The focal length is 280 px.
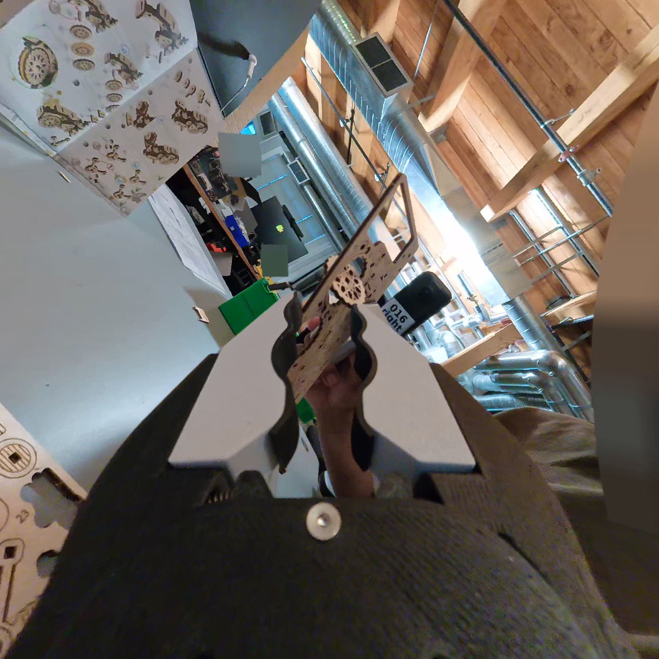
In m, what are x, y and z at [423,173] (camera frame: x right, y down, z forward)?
(0.912, -1.518, 2.763)

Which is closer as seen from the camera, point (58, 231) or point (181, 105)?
point (58, 231)

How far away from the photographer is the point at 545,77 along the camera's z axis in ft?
7.29

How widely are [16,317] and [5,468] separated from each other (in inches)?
2.88

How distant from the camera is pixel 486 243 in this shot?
264.4cm

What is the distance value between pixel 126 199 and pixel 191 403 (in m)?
0.34

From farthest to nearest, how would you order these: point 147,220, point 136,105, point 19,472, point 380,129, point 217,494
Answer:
point 380,129, point 147,220, point 136,105, point 19,472, point 217,494

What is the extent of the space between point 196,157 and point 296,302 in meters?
2.54

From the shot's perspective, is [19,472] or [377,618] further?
[19,472]

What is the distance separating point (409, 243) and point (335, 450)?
0.876 ft

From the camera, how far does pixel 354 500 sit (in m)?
0.05

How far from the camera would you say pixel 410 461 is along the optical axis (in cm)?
6.5

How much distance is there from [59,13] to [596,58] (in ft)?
10.11

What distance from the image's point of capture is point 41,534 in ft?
0.31

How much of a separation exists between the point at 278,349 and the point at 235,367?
0.02m

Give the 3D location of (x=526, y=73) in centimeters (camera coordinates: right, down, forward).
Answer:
(161.5, -210.0, 232.8)

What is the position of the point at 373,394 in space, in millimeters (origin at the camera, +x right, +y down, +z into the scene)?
(12, 18, 81)

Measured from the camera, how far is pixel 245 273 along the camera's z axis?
3769 mm

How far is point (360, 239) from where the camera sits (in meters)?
0.14

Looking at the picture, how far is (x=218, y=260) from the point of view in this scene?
10.619 ft

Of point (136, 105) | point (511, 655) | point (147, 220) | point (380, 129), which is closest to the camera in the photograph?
point (511, 655)

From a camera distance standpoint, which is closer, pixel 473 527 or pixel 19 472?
pixel 473 527

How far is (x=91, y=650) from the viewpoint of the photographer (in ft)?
0.12
